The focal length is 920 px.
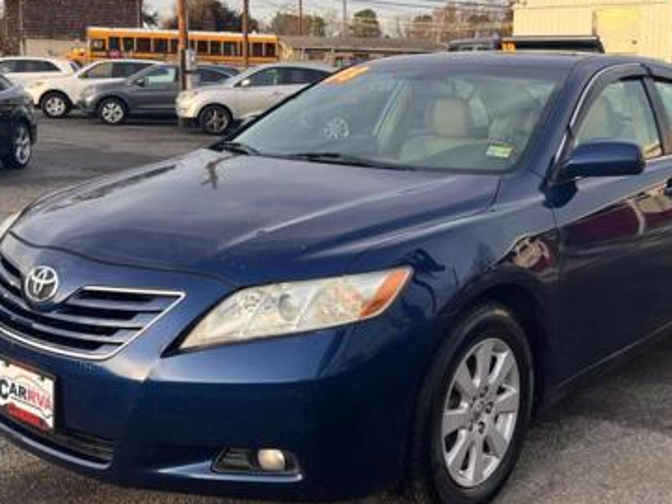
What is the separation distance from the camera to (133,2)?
194 feet

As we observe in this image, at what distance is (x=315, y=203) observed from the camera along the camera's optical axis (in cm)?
299

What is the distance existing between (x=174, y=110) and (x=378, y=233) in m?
20.1

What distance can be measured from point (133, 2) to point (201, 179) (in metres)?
59.2

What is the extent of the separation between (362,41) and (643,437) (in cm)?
7018

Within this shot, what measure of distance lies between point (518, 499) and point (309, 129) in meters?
1.75

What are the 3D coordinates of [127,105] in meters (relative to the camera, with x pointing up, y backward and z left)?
(3.46, -21.66, 4.90)

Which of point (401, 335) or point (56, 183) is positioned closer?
point (401, 335)

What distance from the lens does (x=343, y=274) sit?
8.46ft

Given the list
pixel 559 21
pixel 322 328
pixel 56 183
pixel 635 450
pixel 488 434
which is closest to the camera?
pixel 322 328

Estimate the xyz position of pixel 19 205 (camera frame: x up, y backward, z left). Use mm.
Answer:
(470, -9279, 3149)

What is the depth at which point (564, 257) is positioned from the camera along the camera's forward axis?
10.7 feet

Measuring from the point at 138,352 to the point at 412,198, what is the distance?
40.6 inches

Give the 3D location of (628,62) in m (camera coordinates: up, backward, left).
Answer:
(0.87, -4.14, -1.34)

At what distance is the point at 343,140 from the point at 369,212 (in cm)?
98

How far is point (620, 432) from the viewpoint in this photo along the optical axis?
378 centimetres

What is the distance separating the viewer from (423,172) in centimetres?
338

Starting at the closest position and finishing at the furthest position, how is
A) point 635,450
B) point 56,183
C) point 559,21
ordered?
1. point 635,450
2. point 56,183
3. point 559,21

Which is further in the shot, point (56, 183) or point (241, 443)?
point (56, 183)

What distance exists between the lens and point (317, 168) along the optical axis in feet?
11.4

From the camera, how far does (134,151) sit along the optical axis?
15352 millimetres

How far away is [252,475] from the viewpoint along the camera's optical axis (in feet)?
8.47

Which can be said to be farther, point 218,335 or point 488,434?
point 488,434
